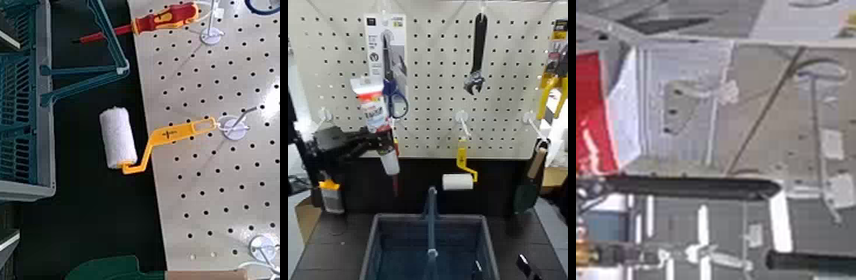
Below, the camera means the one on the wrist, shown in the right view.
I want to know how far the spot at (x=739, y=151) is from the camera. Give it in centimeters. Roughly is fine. 49
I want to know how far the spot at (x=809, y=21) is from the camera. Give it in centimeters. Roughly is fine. 22
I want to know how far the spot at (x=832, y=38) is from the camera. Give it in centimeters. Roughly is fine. 23
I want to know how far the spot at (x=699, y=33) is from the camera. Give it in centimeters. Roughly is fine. 22
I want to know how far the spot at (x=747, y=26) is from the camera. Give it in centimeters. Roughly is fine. 22
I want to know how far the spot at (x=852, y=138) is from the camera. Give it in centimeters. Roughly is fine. 48
